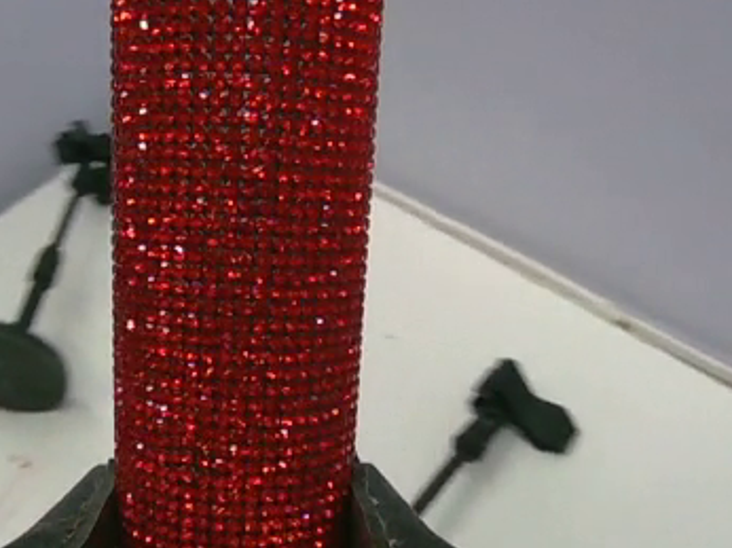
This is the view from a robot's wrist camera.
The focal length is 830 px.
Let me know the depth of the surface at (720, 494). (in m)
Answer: Around 0.586 m.
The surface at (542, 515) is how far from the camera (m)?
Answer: Around 0.588 m.
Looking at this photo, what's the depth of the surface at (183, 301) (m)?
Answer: Around 0.106 m.
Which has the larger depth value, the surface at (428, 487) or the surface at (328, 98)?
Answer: The surface at (428, 487).
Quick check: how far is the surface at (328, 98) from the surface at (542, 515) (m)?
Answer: Around 0.533 m.
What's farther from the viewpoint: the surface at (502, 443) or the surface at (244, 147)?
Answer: The surface at (502, 443).
